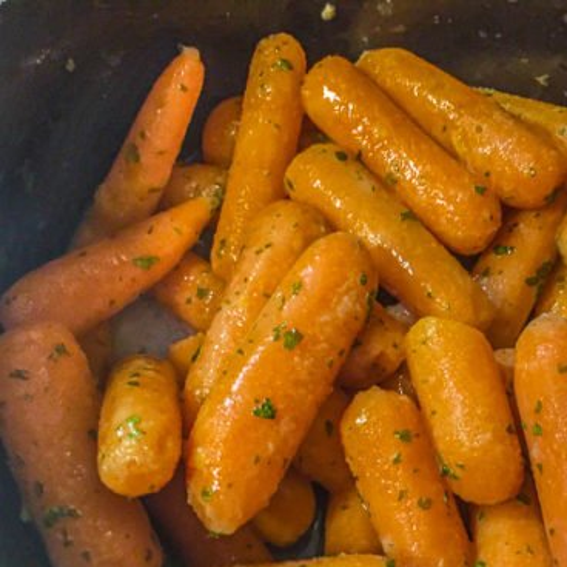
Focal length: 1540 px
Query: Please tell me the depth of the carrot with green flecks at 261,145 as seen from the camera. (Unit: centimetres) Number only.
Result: 29.3
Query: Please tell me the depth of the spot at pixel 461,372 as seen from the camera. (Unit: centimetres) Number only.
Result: 26.2
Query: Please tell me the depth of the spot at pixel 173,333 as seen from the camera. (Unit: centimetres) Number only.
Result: 29.3
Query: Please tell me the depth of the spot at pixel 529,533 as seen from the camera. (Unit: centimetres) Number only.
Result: 26.1
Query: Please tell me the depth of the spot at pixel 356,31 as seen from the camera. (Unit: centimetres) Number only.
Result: 30.8
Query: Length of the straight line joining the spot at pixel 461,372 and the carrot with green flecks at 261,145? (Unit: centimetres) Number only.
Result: 6.5
